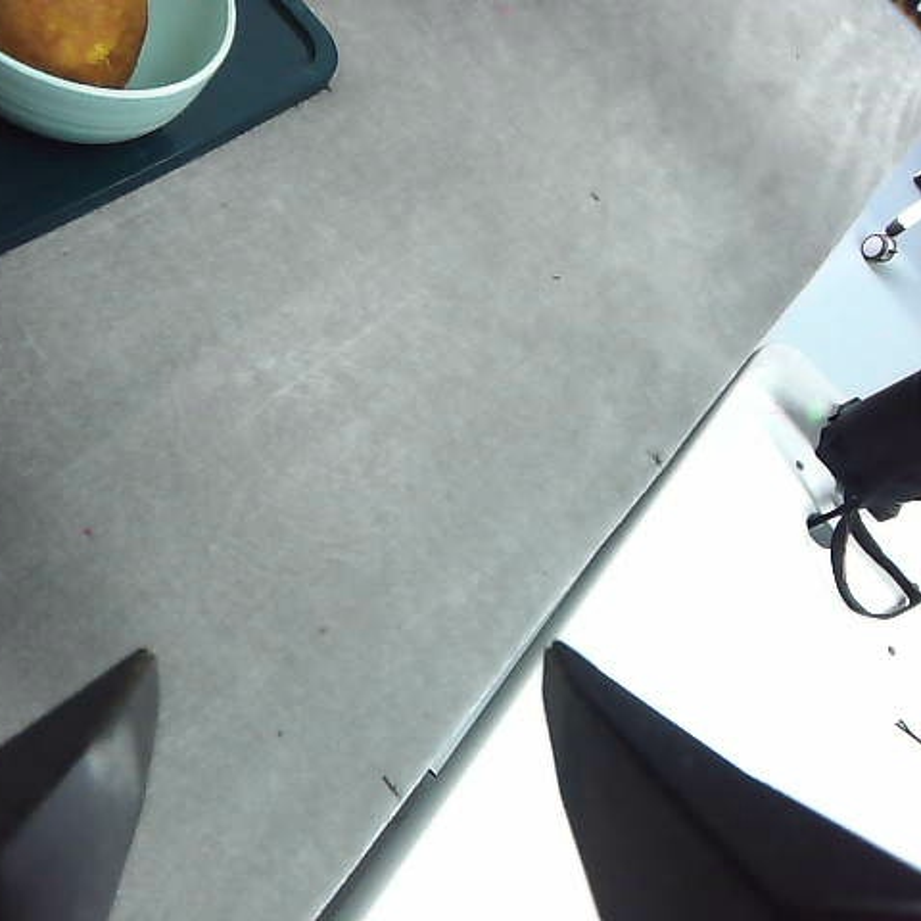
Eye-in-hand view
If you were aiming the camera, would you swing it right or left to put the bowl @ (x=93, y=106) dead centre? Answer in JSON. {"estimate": "left"}
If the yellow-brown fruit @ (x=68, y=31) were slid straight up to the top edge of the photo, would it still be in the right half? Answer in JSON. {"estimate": "no"}
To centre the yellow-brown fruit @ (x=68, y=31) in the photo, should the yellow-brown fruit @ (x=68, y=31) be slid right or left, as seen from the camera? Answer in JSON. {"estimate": "right"}
